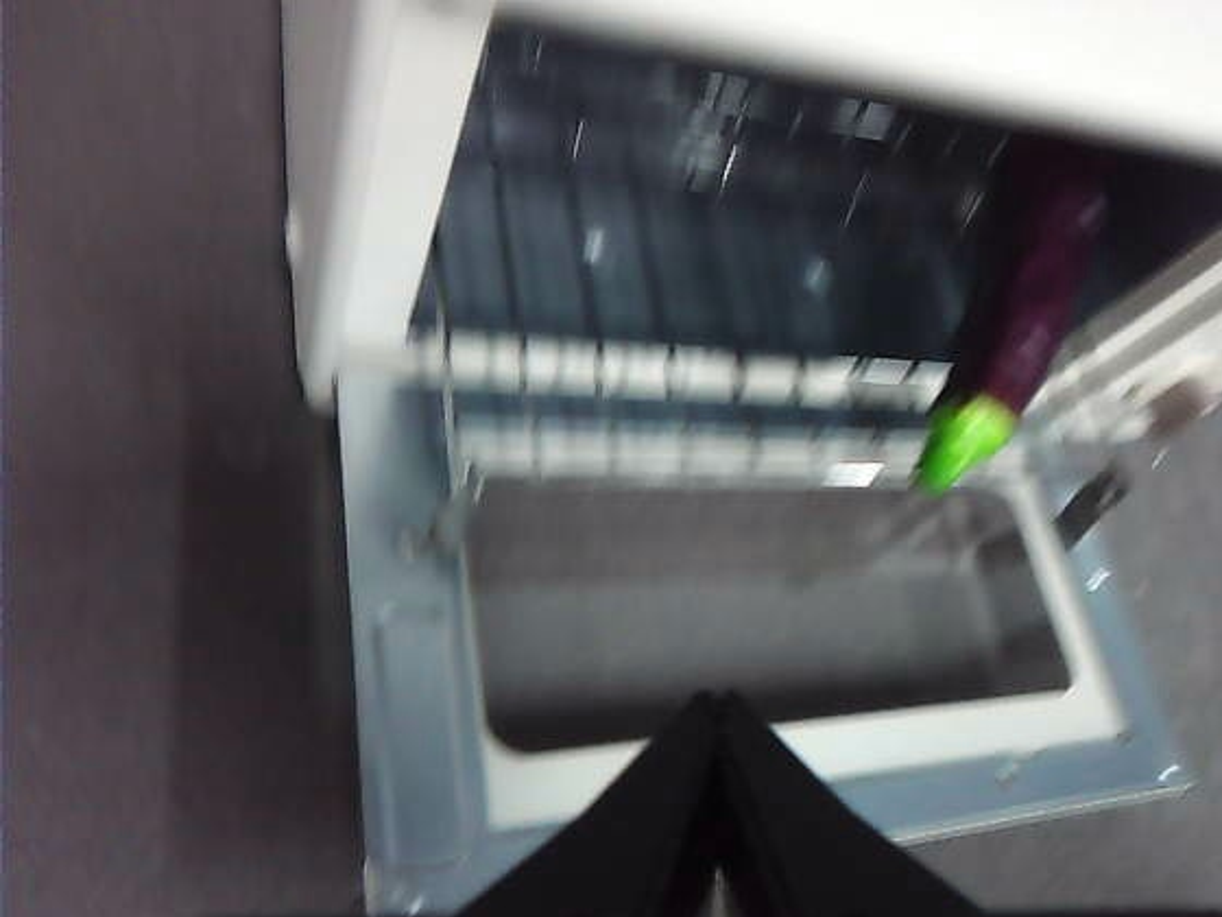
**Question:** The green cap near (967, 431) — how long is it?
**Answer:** About 3.4 centimeters.

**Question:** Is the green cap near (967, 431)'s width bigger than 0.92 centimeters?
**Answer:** yep

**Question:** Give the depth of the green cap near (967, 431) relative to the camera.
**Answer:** 32.1 centimeters or so.

